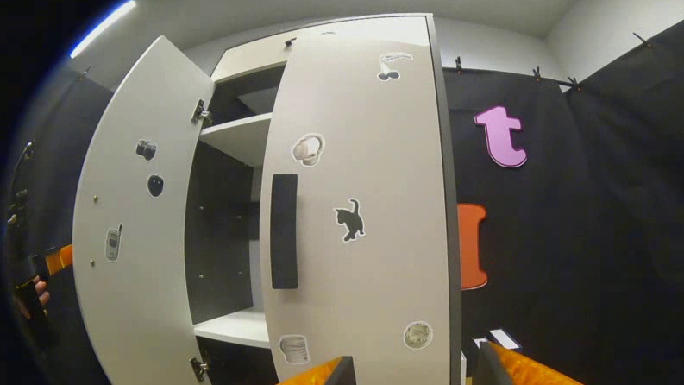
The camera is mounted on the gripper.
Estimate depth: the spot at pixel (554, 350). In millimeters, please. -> That's 612 mm.
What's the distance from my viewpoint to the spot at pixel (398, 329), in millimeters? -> That's 334 mm.
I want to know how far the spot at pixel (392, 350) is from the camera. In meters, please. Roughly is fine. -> Around 0.32 m.
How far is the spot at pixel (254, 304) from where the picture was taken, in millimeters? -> 734 mm or so.
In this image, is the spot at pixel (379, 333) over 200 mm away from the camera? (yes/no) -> yes
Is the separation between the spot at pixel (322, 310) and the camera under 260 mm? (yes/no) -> no
